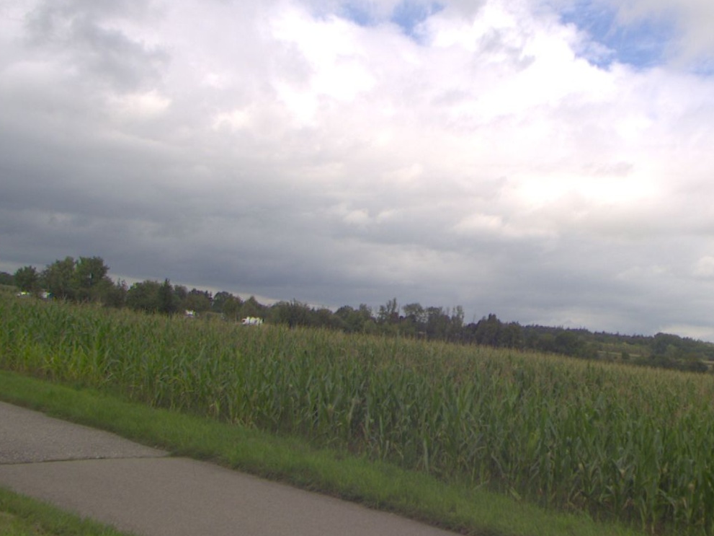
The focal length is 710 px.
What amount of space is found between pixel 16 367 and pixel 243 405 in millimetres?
7349

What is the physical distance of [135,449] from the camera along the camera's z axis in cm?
999

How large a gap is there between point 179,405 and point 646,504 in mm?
8947

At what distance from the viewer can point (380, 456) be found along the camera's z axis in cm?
1024

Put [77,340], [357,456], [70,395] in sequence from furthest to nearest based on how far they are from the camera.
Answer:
[77,340]
[70,395]
[357,456]

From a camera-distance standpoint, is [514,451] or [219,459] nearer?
[514,451]

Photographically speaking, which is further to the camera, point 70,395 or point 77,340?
point 77,340

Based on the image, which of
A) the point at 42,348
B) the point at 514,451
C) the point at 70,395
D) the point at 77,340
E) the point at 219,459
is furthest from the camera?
the point at 77,340

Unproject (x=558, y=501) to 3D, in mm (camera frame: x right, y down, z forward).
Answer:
(2638, 2926, 8869)

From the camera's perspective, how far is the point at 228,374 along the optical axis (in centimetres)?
1489

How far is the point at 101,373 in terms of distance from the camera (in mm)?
14474

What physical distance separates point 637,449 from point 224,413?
6835 millimetres

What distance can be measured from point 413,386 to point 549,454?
3.98 meters

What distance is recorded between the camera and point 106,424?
1129 centimetres

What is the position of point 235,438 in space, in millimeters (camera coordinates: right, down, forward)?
(-1750, 2395, 10414)

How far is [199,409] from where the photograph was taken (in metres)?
13.7

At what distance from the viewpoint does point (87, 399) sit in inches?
500

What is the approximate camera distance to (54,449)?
30.3ft

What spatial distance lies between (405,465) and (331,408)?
321 cm

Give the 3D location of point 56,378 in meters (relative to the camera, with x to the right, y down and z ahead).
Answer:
(-6.21, 2.25, 15.42)

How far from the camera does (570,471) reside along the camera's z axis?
844cm

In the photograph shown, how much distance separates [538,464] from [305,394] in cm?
479

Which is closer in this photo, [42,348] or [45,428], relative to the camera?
[45,428]
